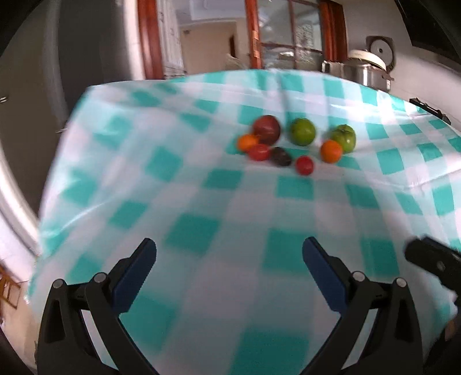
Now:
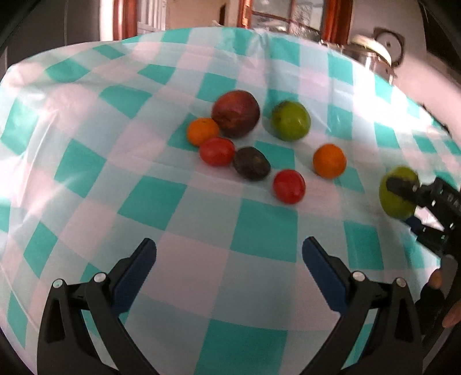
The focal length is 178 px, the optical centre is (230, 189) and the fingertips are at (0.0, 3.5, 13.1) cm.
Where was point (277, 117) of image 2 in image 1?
[293, 130]
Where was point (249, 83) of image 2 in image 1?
[272, 109]
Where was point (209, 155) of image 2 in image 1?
[255, 154]
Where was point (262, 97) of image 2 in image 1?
[281, 118]
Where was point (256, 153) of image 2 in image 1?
[282, 150]
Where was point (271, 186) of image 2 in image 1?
[295, 166]
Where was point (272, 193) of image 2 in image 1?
[295, 171]
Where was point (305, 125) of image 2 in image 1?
[312, 132]
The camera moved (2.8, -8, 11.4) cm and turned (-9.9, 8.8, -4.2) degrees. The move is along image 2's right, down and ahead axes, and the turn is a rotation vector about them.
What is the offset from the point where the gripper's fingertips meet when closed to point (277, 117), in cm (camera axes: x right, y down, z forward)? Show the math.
Same point in image 1: (293, 130)
Lens distortion: too large to triangulate
Depth ≈ 24.1 cm
Right of the camera ≈ 7.0 cm
Down from the camera ≈ -10.7 cm
Offset = (right, down, depth) − fingertips = (7.0, -10.7, 24.1) − (0.0, 3.5, 13.1) = (7.0, -14.2, 11.0) cm
Between the fingers? no
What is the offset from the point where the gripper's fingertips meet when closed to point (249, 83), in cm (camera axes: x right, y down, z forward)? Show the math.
Same point in image 1: (272, 109)
Lens distortion: too large to triangulate
Depth ≈ 27.0 cm
Right of the camera ≈ 3.4 cm
Down from the camera ≈ -18.6 cm
Offset = (right, down, depth) − fingertips = (3.4, -18.6, 27.0) − (0.0, 3.5, 13.1) = (3.4, -22.1, 13.9) cm
Between the fingers? no
